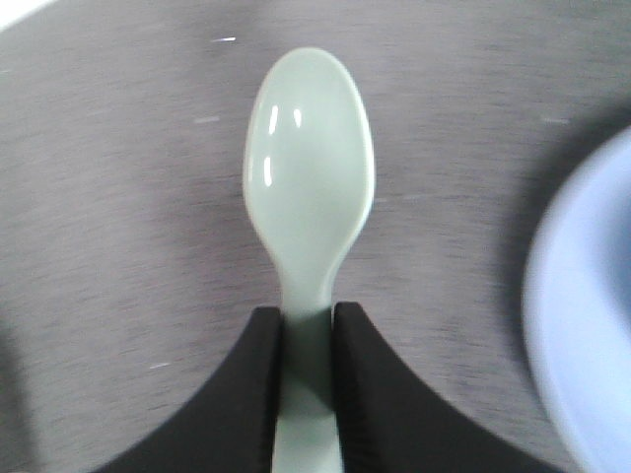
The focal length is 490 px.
[INFO] which farther the spoon seen at (308, 168) vs point (290, 20): point (290, 20)
[INFO] point (114, 394) z-depth: 28.9cm
[INFO] point (379, 172) distance from viewpoint: 29.4cm
[INFO] point (557, 236) camera depth: 24.2cm
[INFO] closest to lens, point (402, 452) or point (119, 115): point (402, 452)
